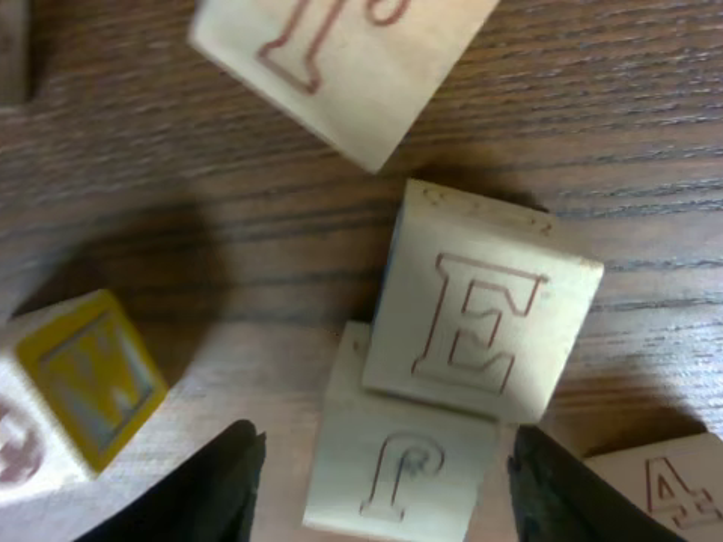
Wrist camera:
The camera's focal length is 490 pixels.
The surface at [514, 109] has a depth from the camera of 9.1 cm.
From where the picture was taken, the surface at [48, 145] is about 10.3 cm away.
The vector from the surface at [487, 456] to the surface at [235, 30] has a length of 7.5 cm.
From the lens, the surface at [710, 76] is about 8.5 cm away.
